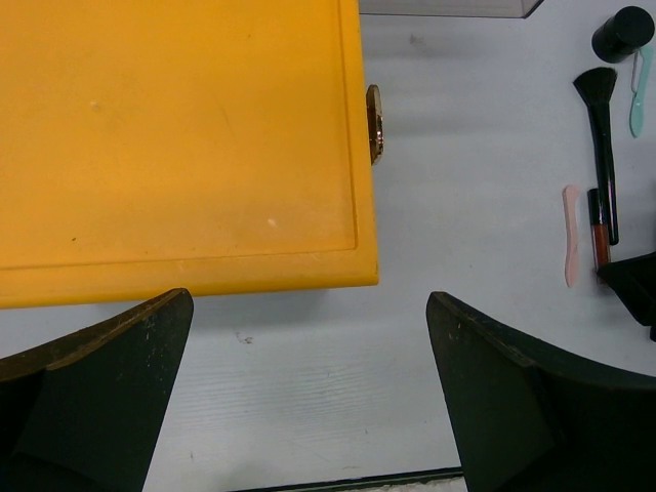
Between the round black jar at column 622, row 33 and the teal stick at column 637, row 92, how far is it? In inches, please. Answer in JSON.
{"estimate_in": 2.6}
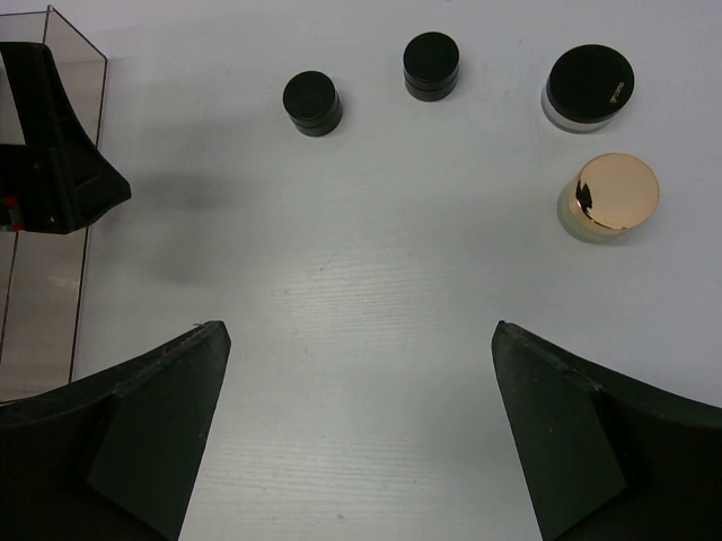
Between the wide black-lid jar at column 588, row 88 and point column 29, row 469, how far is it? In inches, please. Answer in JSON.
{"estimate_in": 15.3}
